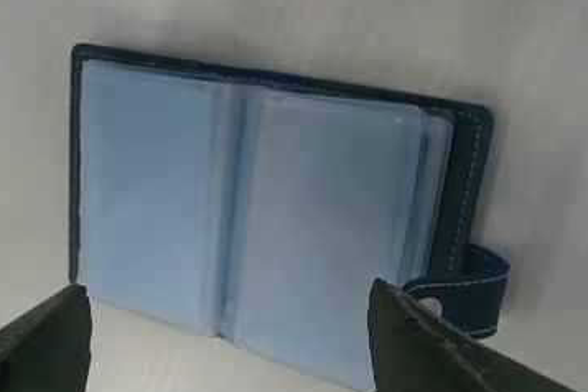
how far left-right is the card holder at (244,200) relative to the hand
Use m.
right by 0.003
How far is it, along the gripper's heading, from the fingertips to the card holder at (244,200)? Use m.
0.068
